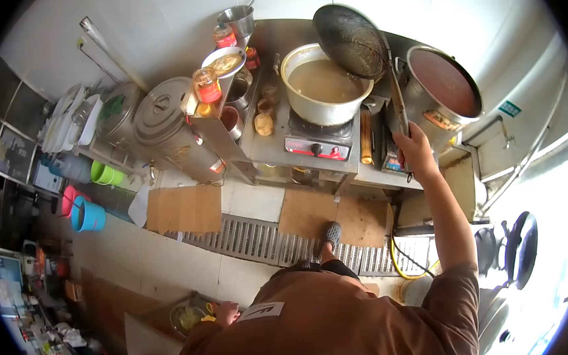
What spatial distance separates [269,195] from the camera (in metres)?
1.457

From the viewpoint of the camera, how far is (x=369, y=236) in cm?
127.9

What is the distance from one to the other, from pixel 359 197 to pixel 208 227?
110.7 cm

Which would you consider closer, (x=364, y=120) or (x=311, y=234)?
(x=364, y=120)

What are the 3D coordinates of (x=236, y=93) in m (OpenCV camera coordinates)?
(-0.213, -0.383, 0.861)

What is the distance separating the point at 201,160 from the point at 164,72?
2.001 ft

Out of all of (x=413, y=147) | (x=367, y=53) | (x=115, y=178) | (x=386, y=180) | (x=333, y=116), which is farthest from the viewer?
(x=115, y=178)

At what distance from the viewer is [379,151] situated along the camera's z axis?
962 mm

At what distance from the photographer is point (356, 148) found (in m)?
0.874

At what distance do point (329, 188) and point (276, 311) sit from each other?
3.860ft

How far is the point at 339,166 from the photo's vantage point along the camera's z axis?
892 millimetres

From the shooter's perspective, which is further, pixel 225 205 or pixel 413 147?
pixel 225 205

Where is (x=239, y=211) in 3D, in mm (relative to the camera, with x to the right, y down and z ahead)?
(-325, 244, 1454)

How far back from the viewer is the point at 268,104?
91.9 cm

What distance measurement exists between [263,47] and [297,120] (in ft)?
1.621

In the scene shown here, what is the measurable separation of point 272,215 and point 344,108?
957mm

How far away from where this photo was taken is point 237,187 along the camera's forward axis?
59.01 inches

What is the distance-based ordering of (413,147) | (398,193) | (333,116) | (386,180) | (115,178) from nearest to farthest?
(413,147) < (333,116) < (386,180) < (398,193) < (115,178)

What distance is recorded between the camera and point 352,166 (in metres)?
0.860

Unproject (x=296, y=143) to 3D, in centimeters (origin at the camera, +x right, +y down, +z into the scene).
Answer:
(5.4, -13.9, 84.6)

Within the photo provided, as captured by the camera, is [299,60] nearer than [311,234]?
Yes

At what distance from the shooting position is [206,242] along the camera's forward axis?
1.402 metres

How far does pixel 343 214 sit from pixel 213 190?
97.5cm
